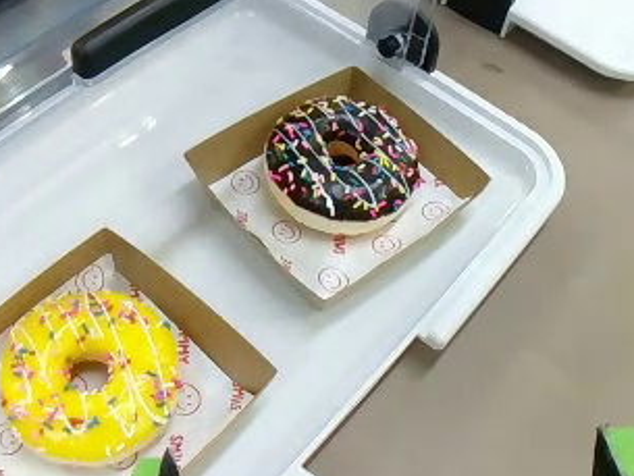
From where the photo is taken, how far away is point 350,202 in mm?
432

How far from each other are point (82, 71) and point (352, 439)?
237 mm

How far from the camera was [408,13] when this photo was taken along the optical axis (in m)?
0.483

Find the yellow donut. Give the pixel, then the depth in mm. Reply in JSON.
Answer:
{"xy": [92, 377], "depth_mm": 377}

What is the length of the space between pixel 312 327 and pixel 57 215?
0.564ft

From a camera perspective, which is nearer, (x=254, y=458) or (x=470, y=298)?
(x=254, y=458)

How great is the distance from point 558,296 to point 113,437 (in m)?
0.279

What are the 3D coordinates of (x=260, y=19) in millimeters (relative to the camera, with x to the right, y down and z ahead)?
(-44, -167, 559)

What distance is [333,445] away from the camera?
0.386 metres

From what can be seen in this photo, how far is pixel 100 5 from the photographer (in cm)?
28.4

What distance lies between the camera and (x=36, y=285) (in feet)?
1.261

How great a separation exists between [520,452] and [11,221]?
329mm

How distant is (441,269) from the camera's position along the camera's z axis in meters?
0.442

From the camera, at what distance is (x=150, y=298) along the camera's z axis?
0.406 m

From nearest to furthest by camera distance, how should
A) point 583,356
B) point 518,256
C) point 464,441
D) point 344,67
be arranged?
1. point 464,441
2. point 583,356
3. point 518,256
4. point 344,67

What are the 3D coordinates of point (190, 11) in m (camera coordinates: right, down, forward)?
(-0.050, -0.087, 0.278)

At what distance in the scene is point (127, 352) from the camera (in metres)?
0.361

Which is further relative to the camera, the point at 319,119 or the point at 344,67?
the point at 344,67
